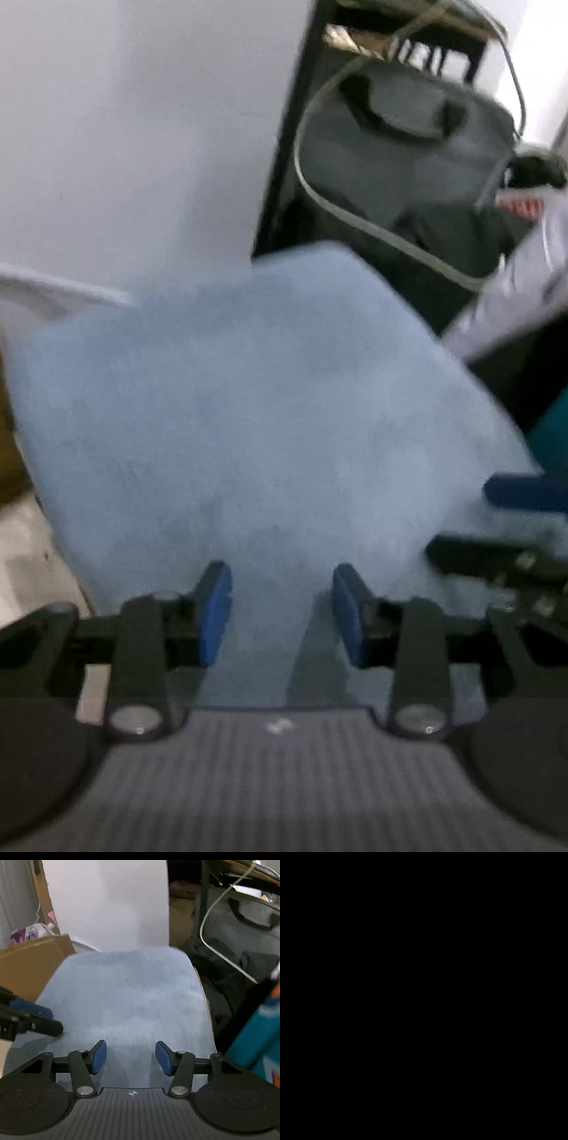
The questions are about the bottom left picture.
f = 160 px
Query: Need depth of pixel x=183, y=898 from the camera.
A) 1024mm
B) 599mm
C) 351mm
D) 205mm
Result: B
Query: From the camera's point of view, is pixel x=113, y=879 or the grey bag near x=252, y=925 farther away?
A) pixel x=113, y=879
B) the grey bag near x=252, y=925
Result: B
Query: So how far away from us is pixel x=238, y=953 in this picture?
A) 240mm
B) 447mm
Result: B
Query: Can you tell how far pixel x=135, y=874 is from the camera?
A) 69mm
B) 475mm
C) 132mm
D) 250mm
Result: D
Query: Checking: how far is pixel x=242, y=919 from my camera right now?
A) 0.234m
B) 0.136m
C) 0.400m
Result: C
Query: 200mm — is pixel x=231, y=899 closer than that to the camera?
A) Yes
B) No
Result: B
